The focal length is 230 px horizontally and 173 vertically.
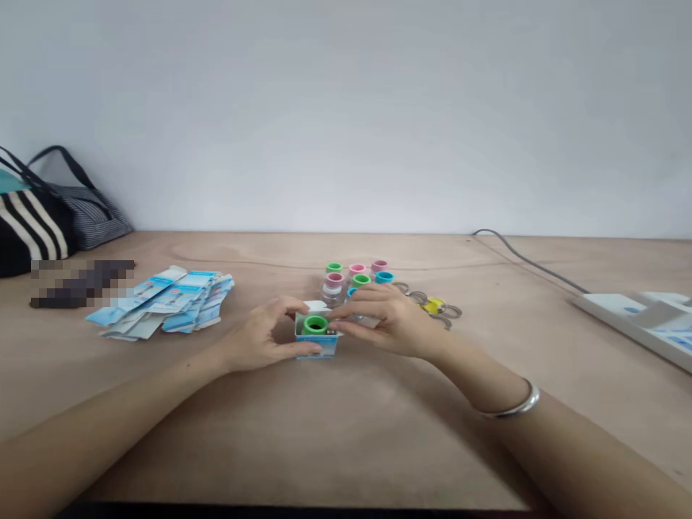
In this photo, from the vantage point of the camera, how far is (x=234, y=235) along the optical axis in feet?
1.877

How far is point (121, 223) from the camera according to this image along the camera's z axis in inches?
19.41

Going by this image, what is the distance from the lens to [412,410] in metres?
0.258

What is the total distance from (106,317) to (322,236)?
19.65 inches

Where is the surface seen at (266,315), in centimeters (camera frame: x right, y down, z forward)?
(-8.5, 7.9, 23.6)

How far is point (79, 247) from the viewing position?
1.413 ft

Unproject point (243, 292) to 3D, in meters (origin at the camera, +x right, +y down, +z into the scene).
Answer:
(-0.180, 0.076, 0.379)

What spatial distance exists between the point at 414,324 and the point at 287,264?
0.308 meters

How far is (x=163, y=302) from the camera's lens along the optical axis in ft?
0.934

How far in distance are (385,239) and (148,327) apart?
1.912 ft

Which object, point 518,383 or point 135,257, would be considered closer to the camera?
point 518,383

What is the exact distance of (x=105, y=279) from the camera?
0.364 m

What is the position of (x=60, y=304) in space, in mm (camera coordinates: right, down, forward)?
(-459, 99, 293)

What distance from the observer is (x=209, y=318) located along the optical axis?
0.287 meters

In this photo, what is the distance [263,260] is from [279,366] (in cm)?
27.6

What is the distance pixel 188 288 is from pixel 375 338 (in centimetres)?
28.7

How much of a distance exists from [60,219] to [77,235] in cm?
5.6

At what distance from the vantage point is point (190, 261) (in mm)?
447

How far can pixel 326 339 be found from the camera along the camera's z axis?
259mm
